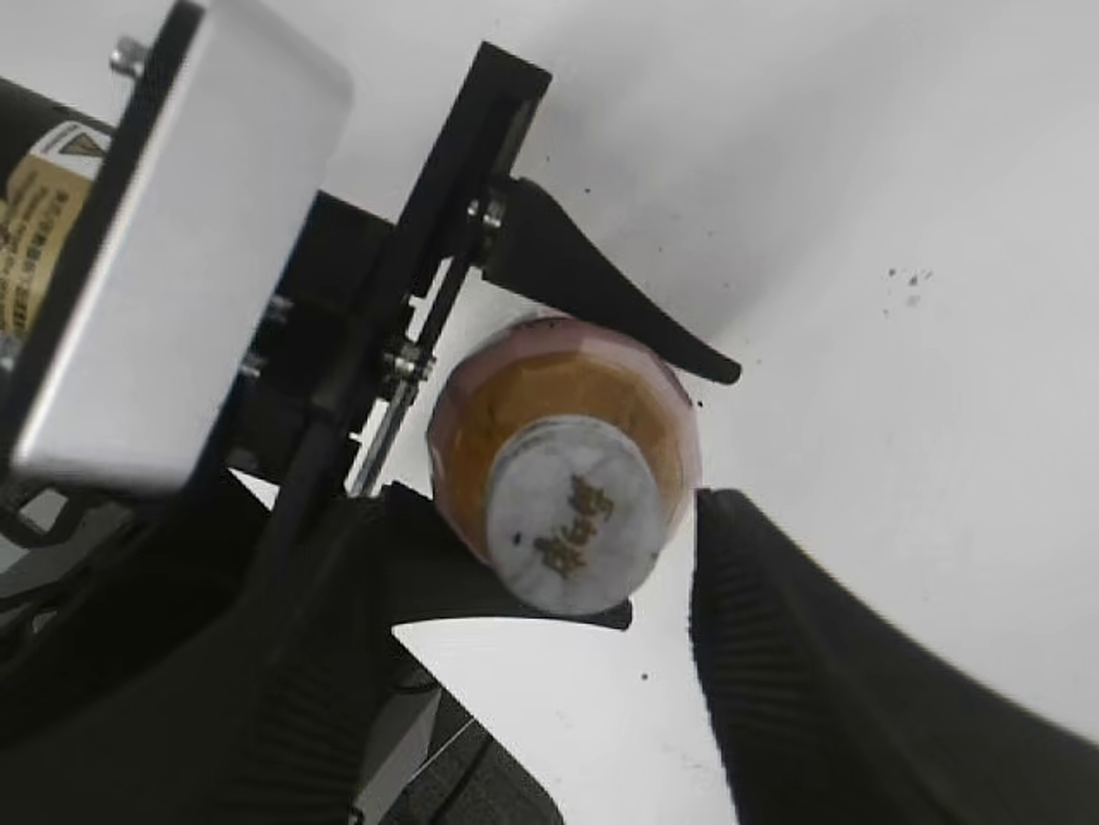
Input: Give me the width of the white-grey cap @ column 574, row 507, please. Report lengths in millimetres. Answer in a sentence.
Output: The white-grey cap @ column 574, row 507 has a width of 28 mm.
